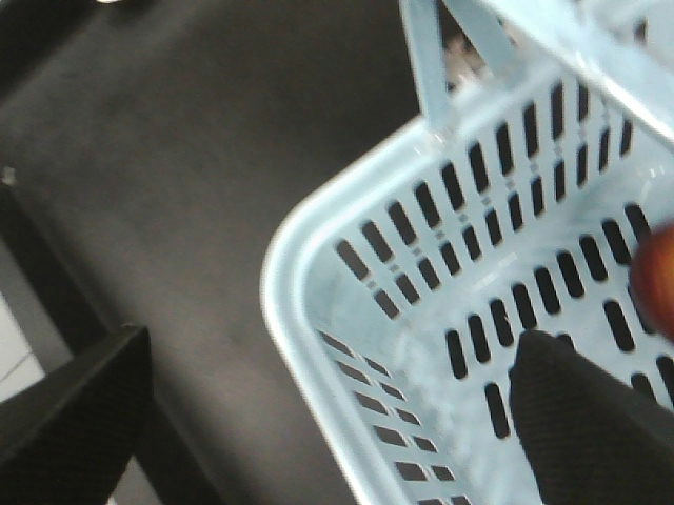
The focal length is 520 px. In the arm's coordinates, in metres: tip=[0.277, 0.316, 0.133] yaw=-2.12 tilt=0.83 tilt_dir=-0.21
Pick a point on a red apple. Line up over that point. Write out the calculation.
Red apple: pixel (651, 274)
Where the gripper would land: (457, 421)
Error right in the picture ~ 0.114 m
Error up in the picture ~ 0.076 m
Picture right, in the arm's axes = (cos(yaw), sin(yaw)) = (cos(-2.12), sin(-2.12)) = (-0.522, -0.853)
Picture up, in the arm's axes = (-sin(yaw), cos(yaw)) = (0.853, -0.522)
Move = error right * picture right + error up * picture up = 0.114 * (-0.522, -0.853) + 0.076 * (0.853, -0.522) = (0.005, -0.137) m
New position = tip + move = (0.277, 0.316) + (0.005, -0.137) = (0.282, 0.179) m
Length of the move = sqrt(0.005**2 + (-0.137)**2) = 0.137 m
Lined up before moving (within 0.02 m)? 0.137 >= 0.02, so no
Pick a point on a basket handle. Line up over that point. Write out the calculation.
Basket handle: pixel (478, 23)
Where the gripper would land: (457, 421)
Error right in the picture ~ 0.039 m
Error up in the picture ~ 0.122 m
Picture right, in the arm's axes = (cos(yaw), sin(yaw)) = (cos(-2.12), sin(-2.12)) = (-0.522, -0.853)
Picture up, in the arm's axes = (-sin(yaw), cos(yaw)) = (0.853, -0.522)
Move = error right * picture right + error up * picture up = 0.039 * (-0.522, -0.853) + 0.122 * (0.853, -0.522) = (0.084, -0.097) m
New position = tip + move = (0.277, 0.316) + (0.084, -0.097) = (0.361, 0.219) m
Length of the move = sqrt(0.084**2 + (-0.097)**2) = 0.128 m
Lined up before moving (within 0.02 m)? 0.128 >= 0.02, so no
